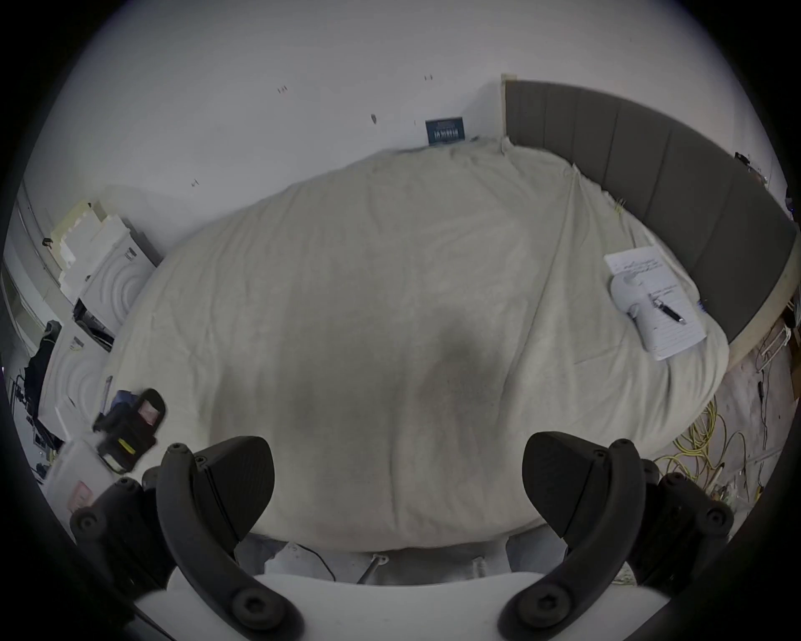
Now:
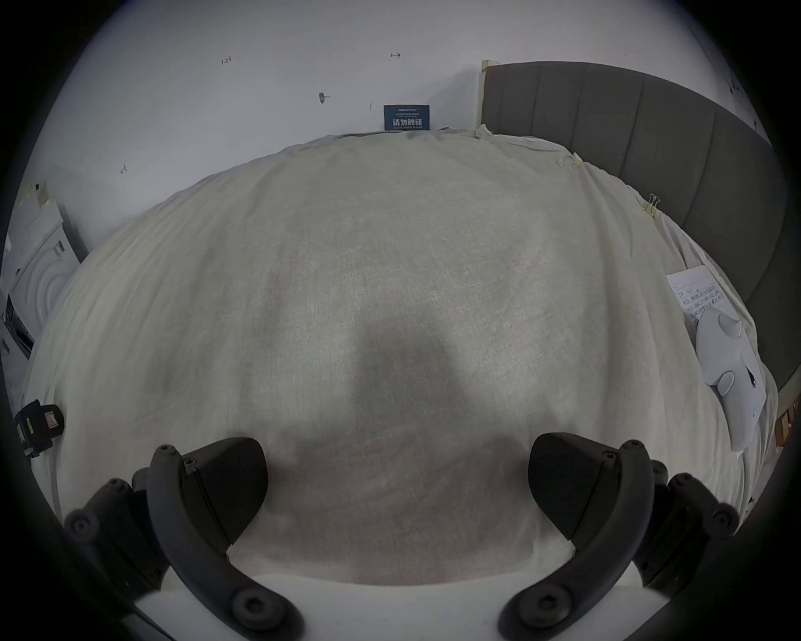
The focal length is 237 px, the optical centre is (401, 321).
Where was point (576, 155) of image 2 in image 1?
[574, 166]
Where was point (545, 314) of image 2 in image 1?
[516, 276]
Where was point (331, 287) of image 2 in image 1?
[441, 269]
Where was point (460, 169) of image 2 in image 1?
[488, 200]
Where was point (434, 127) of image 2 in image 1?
[468, 137]
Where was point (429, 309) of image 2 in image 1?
[475, 276]
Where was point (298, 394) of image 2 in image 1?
[438, 300]
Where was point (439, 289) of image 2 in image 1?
[478, 269]
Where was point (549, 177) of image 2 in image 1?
[543, 197]
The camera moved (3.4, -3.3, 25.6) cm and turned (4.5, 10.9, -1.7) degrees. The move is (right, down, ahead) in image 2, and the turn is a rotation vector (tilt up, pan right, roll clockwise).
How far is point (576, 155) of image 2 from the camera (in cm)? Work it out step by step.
Match in image 1: (574, 166)
Lens distortion: too large to triangulate
Estimated depth ≈ 33.7 cm
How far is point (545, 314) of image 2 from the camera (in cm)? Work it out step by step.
Match in image 1: (516, 276)
Lens distortion: too large to triangulate
Estimated depth ≈ 11.6 cm
